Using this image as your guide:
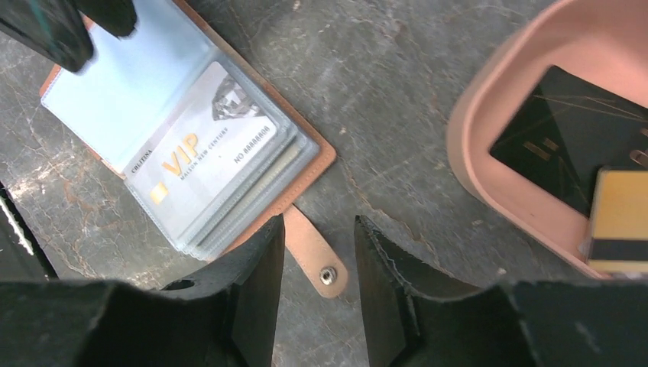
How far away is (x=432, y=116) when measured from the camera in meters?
0.18

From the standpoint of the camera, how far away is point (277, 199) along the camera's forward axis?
7.63 inches

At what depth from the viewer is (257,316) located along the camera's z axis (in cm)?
7.8

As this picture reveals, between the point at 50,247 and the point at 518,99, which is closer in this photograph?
the point at 518,99

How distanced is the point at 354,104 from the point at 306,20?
5.3 centimetres

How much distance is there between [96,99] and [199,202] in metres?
0.08

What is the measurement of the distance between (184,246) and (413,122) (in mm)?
144

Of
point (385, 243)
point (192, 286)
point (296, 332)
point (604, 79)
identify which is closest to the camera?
point (192, 286)

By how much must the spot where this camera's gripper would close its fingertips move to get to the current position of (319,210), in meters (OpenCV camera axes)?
(0.000, -0.001, 0.048)

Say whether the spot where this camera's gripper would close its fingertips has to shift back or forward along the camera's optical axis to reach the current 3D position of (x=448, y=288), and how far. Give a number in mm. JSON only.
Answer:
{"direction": "back", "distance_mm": 80}

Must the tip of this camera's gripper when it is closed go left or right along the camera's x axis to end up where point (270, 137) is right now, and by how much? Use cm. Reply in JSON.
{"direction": "left", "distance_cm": 2.5}

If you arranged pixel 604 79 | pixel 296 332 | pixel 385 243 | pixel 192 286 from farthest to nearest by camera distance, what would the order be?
pixel 296 332, pixel 604 79, pixel 385 243, pixel 192 286

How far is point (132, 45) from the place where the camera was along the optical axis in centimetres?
17.6

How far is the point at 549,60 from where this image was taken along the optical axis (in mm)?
166

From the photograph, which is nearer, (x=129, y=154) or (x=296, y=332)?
(x=129, y=154)

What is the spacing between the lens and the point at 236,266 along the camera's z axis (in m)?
0.09

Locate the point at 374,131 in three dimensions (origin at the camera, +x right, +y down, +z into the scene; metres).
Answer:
(0.029, -0.030, 0.187)

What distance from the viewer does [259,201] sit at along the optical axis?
0.606 ft

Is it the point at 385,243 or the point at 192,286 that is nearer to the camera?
the point at 192,286

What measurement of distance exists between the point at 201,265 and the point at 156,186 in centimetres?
6.0

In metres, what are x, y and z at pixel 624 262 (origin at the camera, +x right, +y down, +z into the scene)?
(0.160, 0.041, 0.174)

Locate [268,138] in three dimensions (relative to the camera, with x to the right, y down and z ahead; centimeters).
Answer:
(-2.7, -2.3, 16.5)

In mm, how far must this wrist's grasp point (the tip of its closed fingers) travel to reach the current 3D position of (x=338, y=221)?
49

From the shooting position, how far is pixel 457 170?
166 mm

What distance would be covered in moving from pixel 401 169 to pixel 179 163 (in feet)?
0.40

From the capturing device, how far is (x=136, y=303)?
0.03 meters

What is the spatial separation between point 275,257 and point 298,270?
10.9 centimetres
